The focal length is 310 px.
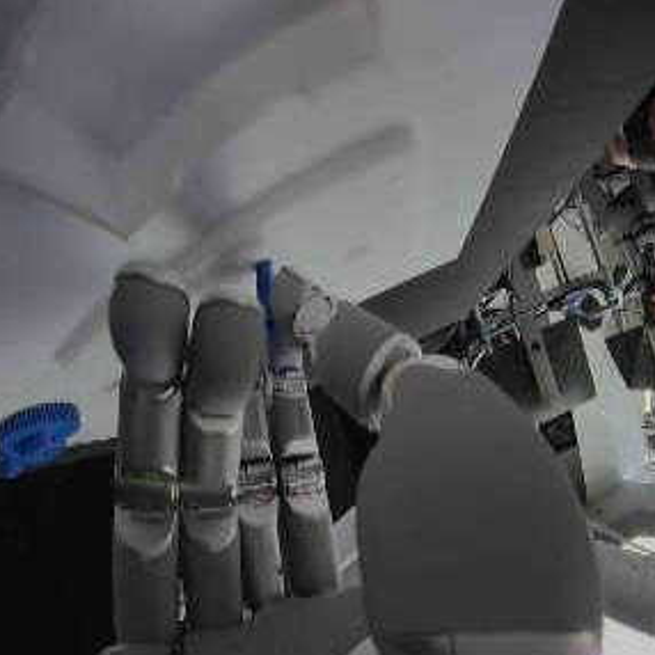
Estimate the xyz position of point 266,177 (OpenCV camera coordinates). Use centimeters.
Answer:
(-2.0, -4.1, 10.0)

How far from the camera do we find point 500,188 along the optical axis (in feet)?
0.56

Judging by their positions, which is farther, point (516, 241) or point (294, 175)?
point (516, 241)

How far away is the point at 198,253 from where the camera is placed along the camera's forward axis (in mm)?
116

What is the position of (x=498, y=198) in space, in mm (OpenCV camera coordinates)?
(109, -72, 181)

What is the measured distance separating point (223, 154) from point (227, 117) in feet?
0.04

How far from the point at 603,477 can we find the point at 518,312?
311.4cm

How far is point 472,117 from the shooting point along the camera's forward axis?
0.10 m

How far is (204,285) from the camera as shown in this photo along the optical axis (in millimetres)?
135

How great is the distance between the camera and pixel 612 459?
7.917 feet

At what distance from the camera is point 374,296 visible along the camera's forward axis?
282 millimetres

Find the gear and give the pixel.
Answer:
(35, 431)

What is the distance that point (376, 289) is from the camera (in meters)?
0.25

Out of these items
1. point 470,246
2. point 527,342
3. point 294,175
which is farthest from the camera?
point 527,342

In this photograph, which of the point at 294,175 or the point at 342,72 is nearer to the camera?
the point at 342,72

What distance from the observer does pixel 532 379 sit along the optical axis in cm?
110.7

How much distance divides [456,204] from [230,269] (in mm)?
126

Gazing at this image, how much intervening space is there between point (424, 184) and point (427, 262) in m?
0.10
